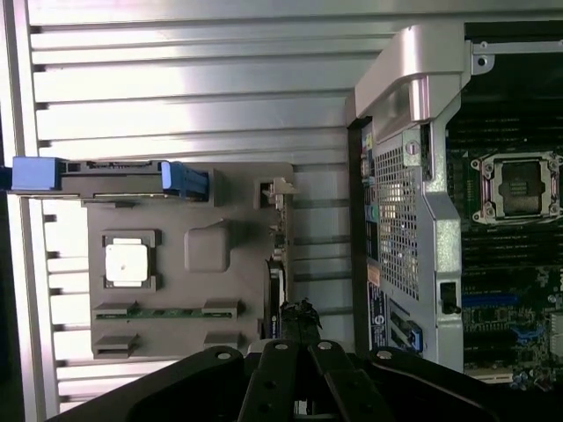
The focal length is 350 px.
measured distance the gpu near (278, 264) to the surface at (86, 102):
27.2 centimetres
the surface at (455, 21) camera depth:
37.1 centimetres
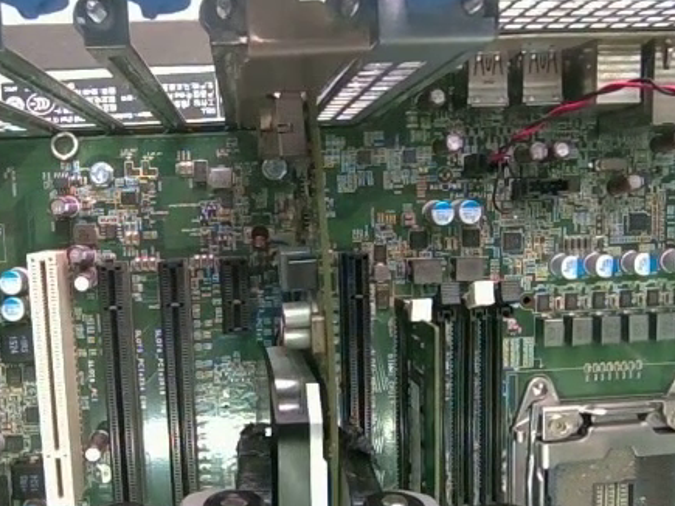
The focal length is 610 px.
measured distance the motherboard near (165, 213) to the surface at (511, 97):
12.1 centimetres
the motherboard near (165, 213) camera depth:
20.4 centimetres
